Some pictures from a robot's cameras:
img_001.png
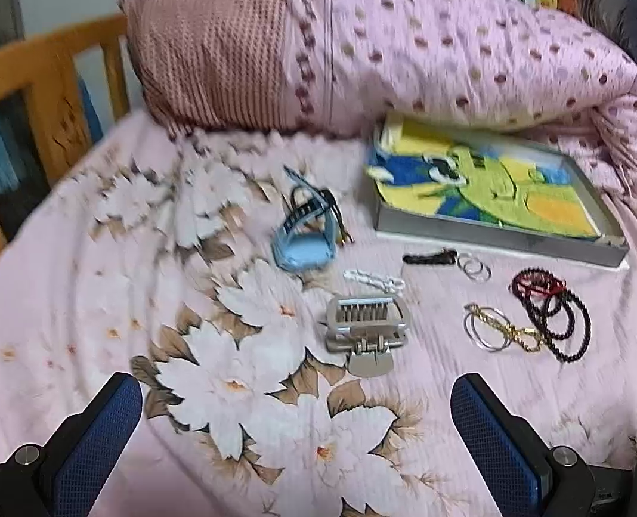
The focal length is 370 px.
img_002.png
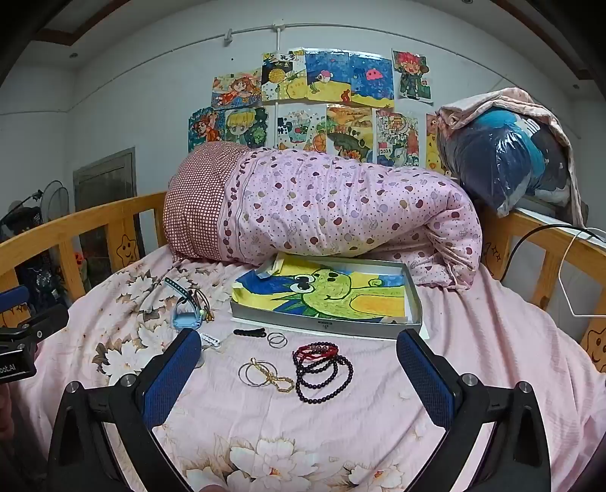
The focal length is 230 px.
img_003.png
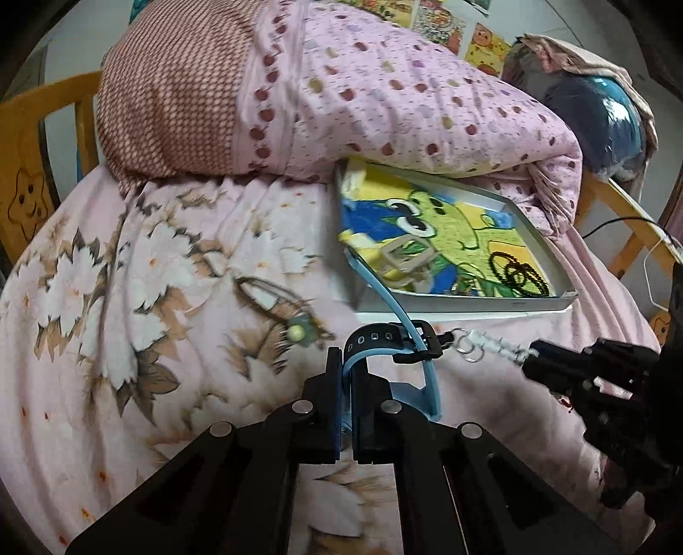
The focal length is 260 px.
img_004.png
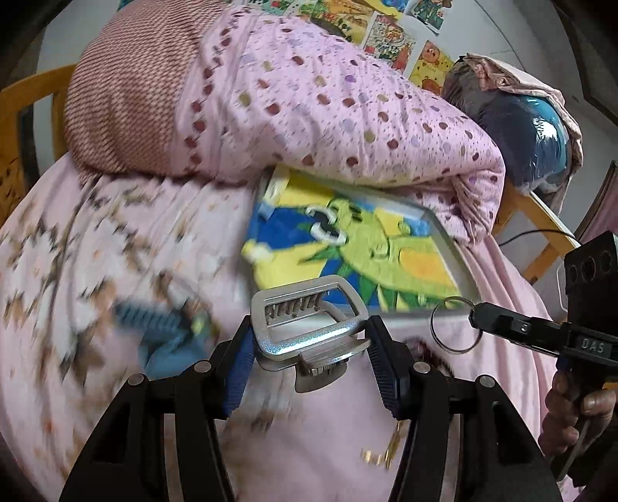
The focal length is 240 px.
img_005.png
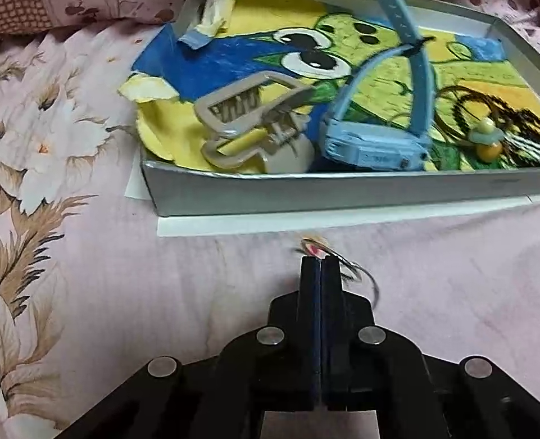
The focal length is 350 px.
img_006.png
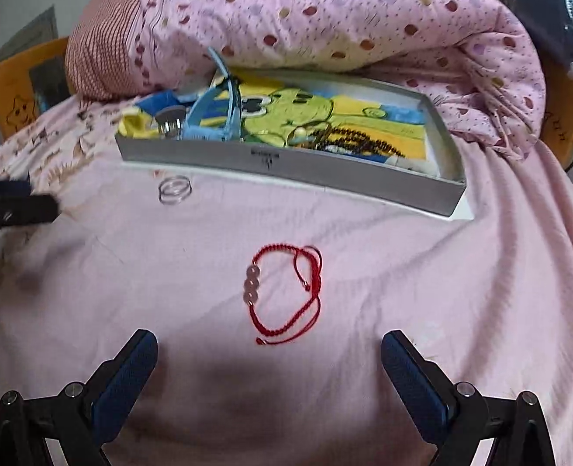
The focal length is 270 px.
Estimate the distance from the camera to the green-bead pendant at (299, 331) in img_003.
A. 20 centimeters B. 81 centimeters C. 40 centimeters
A

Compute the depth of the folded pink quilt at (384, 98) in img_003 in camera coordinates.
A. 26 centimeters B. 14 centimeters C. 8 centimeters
A

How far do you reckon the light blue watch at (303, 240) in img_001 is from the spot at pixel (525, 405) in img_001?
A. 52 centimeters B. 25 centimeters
B

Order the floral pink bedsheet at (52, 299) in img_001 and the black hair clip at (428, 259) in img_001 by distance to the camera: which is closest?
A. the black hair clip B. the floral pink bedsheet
B

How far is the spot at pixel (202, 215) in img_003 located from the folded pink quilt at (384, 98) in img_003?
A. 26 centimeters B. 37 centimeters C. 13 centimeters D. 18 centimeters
A

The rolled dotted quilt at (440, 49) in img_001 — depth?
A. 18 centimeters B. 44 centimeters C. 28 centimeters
B

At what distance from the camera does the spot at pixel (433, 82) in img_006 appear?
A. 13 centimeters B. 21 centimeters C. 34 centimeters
C

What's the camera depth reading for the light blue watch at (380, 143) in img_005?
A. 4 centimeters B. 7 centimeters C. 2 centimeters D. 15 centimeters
D

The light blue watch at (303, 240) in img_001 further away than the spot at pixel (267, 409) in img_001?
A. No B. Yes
B

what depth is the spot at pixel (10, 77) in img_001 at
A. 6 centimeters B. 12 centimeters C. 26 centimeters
C

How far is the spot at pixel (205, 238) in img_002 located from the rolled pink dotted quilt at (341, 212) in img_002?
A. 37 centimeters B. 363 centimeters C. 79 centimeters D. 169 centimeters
A

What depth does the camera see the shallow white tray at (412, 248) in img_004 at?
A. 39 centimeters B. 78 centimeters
A

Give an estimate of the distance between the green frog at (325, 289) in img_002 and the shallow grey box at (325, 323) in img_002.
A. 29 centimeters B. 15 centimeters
B

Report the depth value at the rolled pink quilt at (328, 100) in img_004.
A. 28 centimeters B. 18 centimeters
A

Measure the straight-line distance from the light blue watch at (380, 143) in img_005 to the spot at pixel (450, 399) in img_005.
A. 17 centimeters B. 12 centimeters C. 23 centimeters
B

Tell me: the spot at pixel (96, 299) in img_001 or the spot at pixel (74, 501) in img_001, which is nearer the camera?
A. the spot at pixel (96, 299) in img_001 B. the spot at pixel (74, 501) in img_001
B

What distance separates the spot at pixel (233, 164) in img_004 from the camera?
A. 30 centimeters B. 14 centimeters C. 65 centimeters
A

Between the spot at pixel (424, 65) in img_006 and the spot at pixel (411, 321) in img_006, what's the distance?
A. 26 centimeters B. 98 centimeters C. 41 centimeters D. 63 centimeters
C

